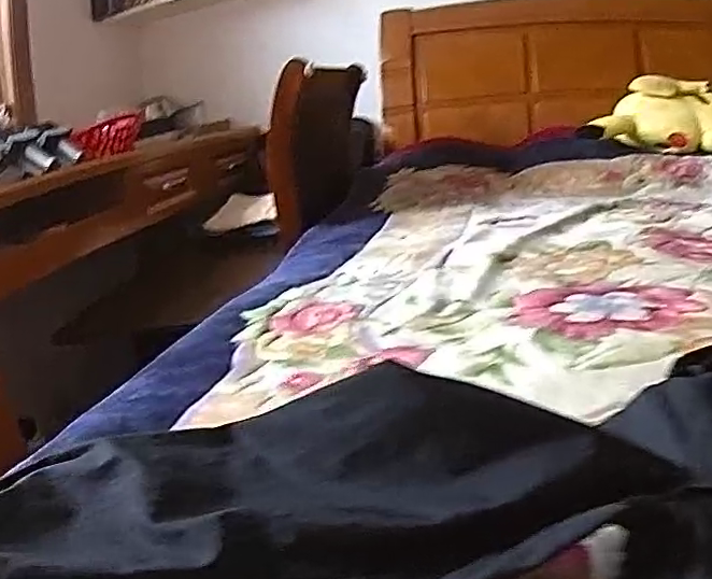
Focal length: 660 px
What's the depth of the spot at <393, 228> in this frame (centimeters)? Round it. 116 centimeters
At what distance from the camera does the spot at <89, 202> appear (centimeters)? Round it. 131 centimeters
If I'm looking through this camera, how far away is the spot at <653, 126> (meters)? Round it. 1.44 meters
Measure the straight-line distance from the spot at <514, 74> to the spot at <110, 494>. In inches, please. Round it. 65 inches
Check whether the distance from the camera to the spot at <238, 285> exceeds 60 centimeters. yes
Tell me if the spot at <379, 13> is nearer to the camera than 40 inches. no
